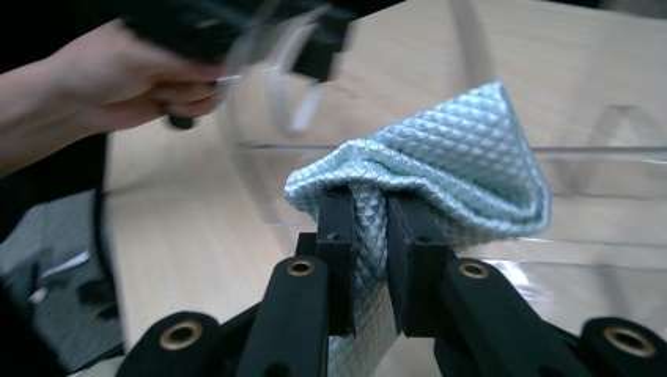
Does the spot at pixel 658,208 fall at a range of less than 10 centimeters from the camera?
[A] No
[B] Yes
[A]
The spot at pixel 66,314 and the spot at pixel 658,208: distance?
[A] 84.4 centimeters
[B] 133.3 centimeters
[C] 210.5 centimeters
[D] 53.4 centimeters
[B]
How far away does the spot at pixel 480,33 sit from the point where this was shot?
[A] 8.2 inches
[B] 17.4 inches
[B]
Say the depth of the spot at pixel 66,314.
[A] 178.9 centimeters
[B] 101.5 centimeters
[B]
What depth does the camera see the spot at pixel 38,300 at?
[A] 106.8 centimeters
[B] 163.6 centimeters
[A]
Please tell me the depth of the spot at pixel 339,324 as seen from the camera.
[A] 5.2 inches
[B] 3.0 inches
[B]
